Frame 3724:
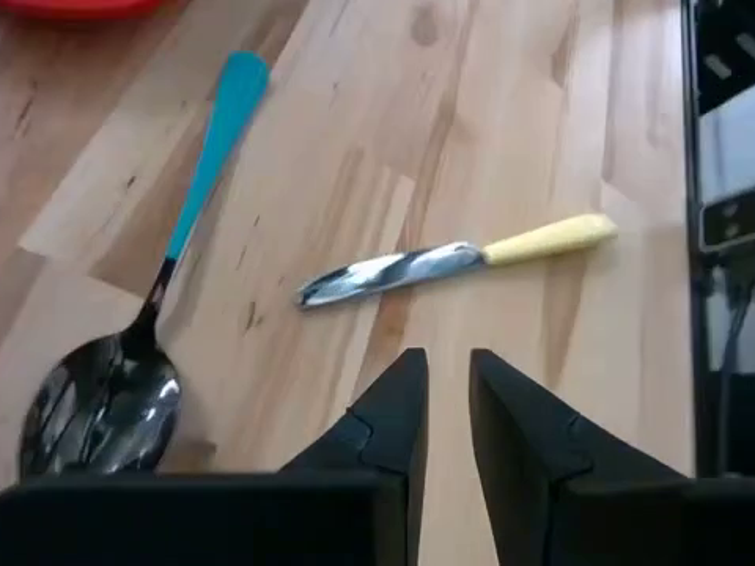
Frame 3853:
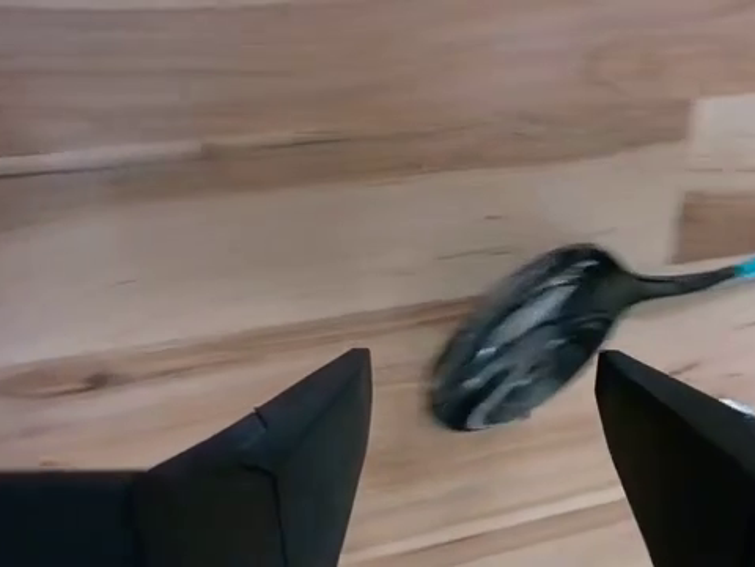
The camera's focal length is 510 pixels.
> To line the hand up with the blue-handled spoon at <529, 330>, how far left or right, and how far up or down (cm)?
Translate 0.9 cm right and 0.7 cm up.
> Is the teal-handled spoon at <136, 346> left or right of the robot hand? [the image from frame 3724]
Confirmed: left.
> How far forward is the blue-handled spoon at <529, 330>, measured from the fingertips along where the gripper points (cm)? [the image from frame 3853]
Estimated 1.0 cm.
